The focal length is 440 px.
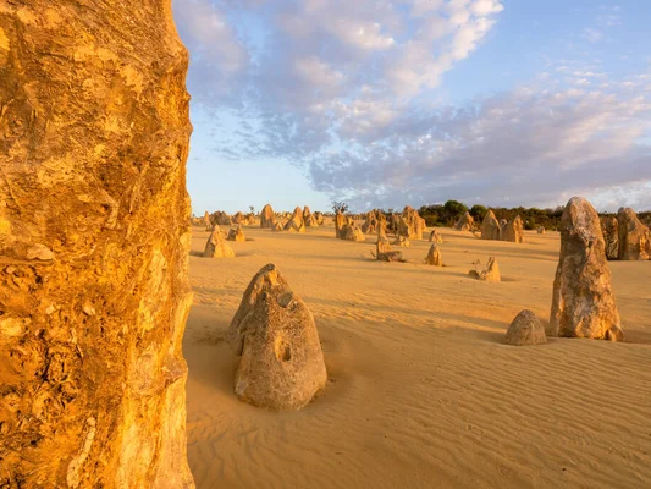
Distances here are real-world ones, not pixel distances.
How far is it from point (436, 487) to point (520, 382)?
7.59ft

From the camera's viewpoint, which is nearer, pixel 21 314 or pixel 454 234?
pixel 21 314

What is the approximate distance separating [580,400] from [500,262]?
14.8 metres

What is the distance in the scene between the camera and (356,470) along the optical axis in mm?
3778

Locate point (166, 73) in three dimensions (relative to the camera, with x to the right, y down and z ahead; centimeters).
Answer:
(-71, -76, 198)

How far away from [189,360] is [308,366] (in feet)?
5.77

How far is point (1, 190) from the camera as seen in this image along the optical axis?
1.51 metres

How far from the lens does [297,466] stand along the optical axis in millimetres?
3895

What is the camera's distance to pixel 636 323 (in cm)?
849

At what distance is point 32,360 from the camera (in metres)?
1.58

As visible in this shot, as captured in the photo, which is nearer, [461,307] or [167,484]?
[167,484]

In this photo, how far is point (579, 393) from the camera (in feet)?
16.2

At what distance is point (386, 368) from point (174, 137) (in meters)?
4.80

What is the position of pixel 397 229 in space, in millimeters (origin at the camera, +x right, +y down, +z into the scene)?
(4752, -996, 29064)

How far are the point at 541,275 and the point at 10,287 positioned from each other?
16071 millimetres

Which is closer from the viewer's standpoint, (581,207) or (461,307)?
(581,207)

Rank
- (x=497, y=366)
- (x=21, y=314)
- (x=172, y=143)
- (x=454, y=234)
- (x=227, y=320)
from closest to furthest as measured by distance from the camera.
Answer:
(x=21, y=314)
(x=172, y=143)
(x=497, y=366)
(x=227, y=320)
(x=454, y=234)

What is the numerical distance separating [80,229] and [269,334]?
347 cm

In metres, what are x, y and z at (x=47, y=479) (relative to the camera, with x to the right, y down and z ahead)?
(-1.01, 0.85, 1.62)

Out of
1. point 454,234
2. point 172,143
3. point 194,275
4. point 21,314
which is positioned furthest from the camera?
point 454,234

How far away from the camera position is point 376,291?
1125cm

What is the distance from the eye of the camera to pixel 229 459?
4008mm

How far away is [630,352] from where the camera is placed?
20.4 feet
